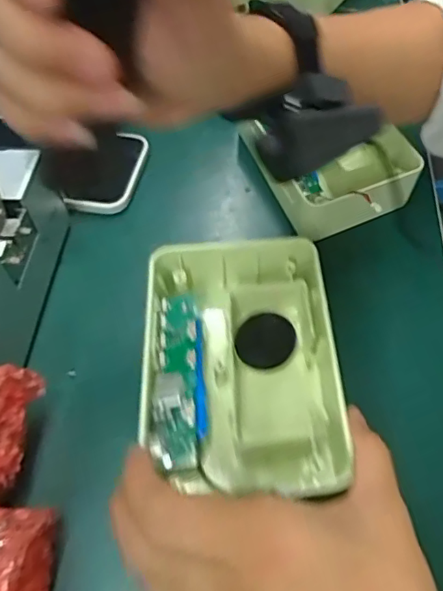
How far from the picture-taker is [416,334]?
39.4 cm

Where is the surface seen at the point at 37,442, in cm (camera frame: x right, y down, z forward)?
(-9.4, 7.0, 34.9)

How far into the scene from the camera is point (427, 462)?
36.3cm

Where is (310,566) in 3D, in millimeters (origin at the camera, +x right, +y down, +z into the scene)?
(39, 96, 234)

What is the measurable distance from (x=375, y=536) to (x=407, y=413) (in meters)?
0.152

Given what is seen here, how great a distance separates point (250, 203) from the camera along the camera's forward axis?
421 mm

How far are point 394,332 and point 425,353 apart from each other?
0.087ft

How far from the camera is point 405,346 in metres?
0.394

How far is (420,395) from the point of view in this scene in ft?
1.252

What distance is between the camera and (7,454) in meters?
0.305

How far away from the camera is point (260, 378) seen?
1.152ft

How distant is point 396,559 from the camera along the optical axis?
9.36 inches

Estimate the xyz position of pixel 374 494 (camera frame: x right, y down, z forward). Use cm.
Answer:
(7.3, 8.3, 25.9)

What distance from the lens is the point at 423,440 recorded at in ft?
1.214
